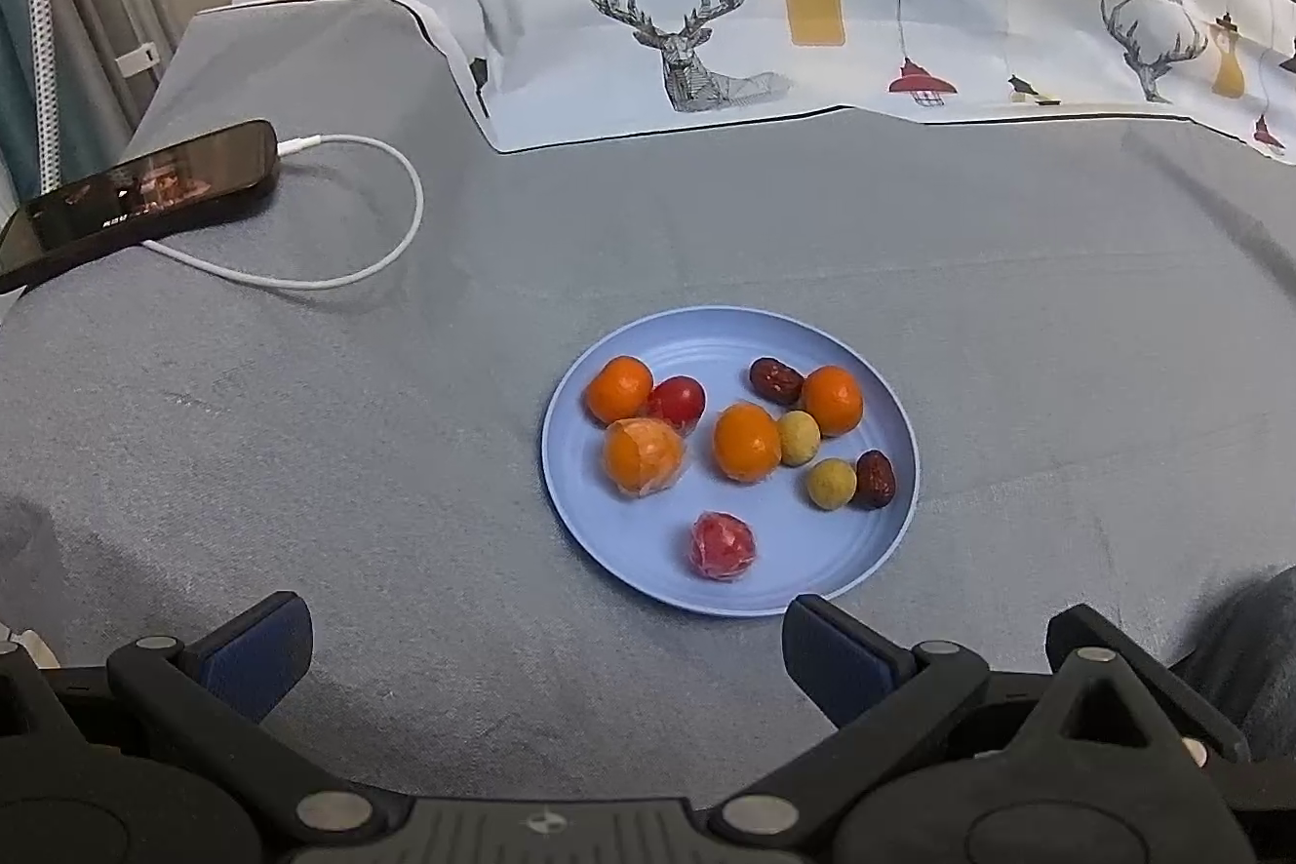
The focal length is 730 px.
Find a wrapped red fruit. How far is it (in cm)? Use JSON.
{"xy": [723, 545], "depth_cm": 32.0}
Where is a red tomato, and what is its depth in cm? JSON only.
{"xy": [677, 399], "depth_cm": 37.7}
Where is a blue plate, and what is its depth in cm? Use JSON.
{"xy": [880, 548], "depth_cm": 32.3}
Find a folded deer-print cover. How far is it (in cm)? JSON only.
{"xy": [769, 28], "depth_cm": 63.8}
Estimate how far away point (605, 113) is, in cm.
62.2
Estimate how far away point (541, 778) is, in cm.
27.6
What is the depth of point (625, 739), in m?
0.291
